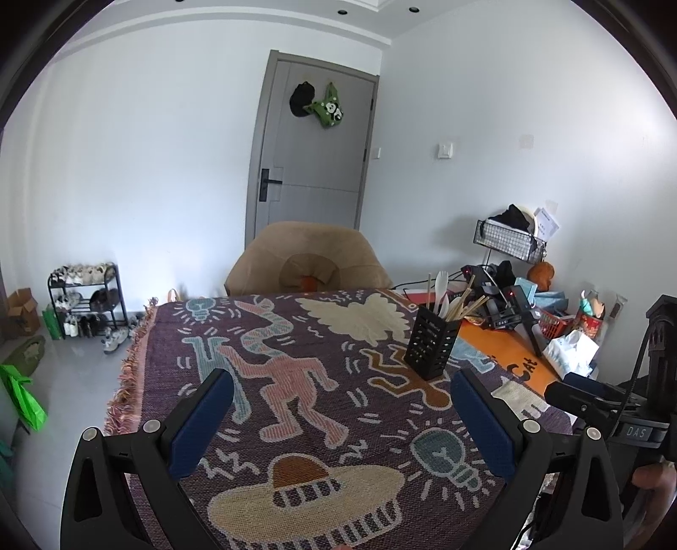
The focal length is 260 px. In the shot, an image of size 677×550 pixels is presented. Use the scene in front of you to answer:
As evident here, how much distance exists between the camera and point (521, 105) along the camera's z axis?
66.8 centimetres

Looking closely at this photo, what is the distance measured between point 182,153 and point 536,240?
76.80 inches

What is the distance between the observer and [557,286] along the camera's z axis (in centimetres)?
69.1

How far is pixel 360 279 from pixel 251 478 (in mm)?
725

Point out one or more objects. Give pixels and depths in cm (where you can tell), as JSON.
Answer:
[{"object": "black slotted utensil holder", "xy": [432, 345], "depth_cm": 42.1}, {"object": "patterned purple blanket", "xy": [322, 406], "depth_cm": 35.5}, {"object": "tan chair", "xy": [307, 262], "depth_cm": 90.8}, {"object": "shoe rack", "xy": [87, 296]}]

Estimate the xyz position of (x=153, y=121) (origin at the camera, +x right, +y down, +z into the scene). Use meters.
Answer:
(-1.221, -1.129, 1.082)

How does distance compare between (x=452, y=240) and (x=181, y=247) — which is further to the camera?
(x=181, y=247)

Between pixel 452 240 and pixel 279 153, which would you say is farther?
pixel 279 153

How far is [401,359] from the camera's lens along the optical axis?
19.21 inches

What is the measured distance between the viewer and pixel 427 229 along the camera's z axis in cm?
133.4

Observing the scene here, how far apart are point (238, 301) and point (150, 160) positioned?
144.8cm

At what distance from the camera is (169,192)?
1.355 metres

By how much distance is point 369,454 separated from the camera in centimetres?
27.8

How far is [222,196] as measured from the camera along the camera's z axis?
1.532 m

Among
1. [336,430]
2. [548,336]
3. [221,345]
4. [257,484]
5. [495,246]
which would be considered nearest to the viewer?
[257,484]

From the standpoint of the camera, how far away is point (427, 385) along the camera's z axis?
0.422 metres

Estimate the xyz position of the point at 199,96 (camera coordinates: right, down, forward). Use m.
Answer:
(-0.928, -1.299, 1.144)

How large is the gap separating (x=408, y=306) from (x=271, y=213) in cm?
135.4
